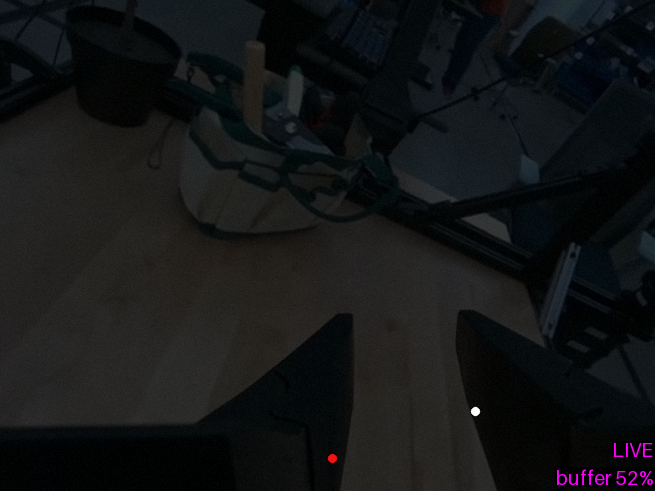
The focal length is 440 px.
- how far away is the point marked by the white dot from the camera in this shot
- 91 millimetres
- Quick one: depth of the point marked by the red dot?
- 75 millimetres
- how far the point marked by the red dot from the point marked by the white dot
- 34 millimetres
